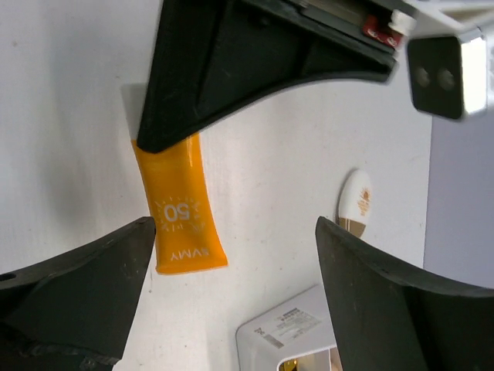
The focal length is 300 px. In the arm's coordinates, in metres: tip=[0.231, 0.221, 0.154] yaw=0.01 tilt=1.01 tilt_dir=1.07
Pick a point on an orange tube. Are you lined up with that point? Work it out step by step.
Orange tube: pixel (187, 241)
Where the gripper would land, going straight down: (203, 216)
Gap right in the image: about -0.005 m
Gap up in the image: about -0.015 m
Image right, in the arm's axes = (cos(yaw), sin(yaw)) = (cos(0.01), sin(0.01)) = (1.000, 0.010)
Image up, in the arm's axes = (-sin(yaw), cos(yaw)) = (-0.010, 1.000)
Move = gap right * image right + gap up * image up = -0.005 * (1.000, 0.010) + (-0.015) * (-0.010, 1.000) = (-0.005, -0.015) m
Target = tip + move = (0.231, 0.221) + (-0.005, -0.015) = (0.226, 0.206) m
Distance to move = sqrt((-0.005)^2 + (-0.015)^2) = 0.016 m
Lined up (within 0.02 m)? 0.016 < 0.02, so yes
